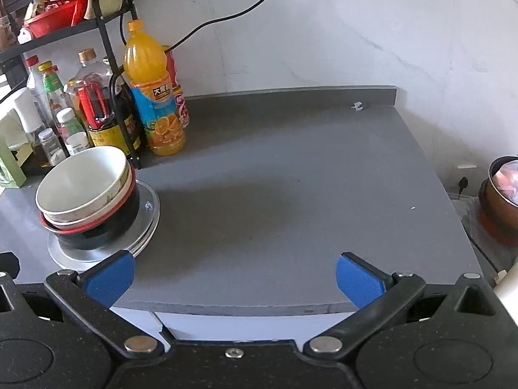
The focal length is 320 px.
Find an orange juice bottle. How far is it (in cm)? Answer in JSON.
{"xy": [144, 61], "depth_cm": 53.0}
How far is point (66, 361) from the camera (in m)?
0.045
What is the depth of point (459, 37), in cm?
56.2
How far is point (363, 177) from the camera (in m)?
0.510
